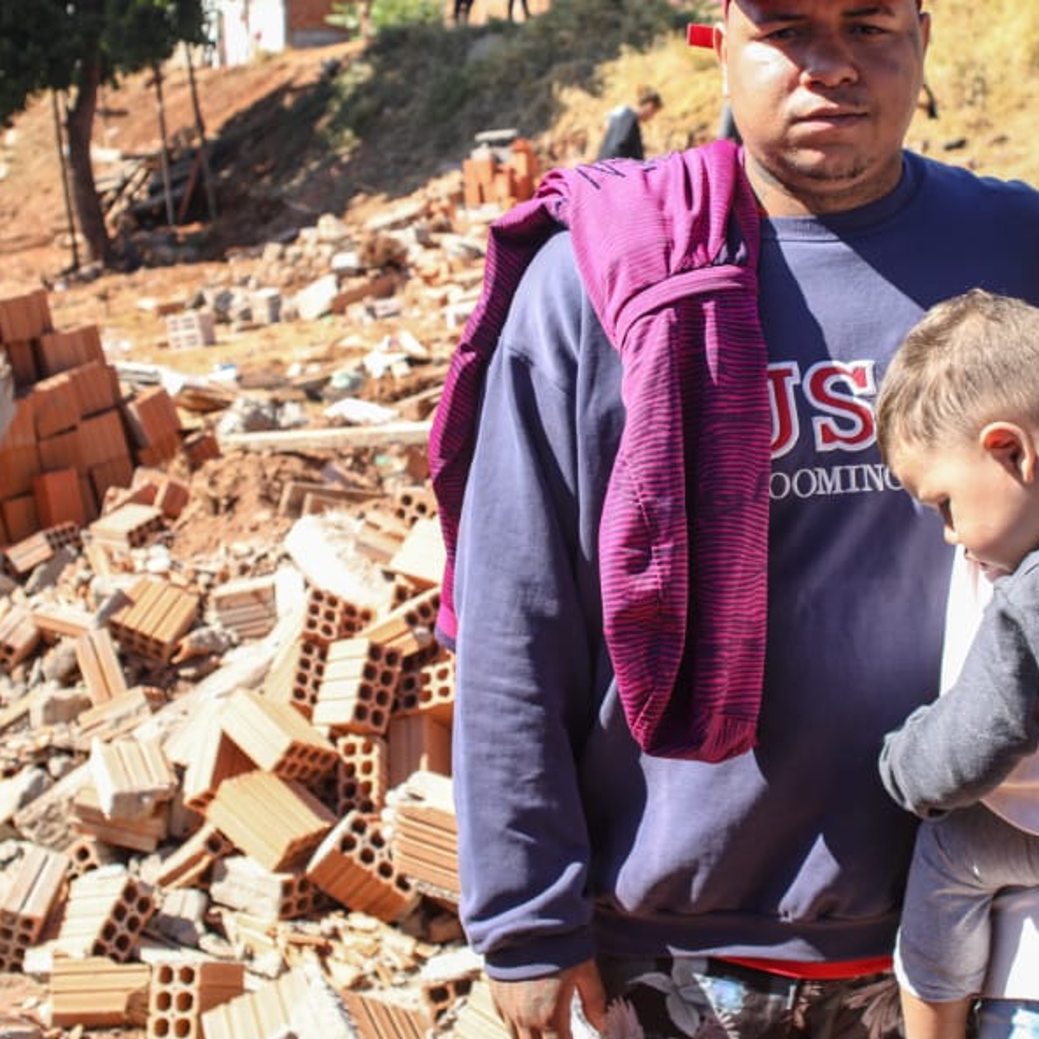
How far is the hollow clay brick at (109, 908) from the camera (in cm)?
388.3
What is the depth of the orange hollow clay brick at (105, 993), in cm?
362.3
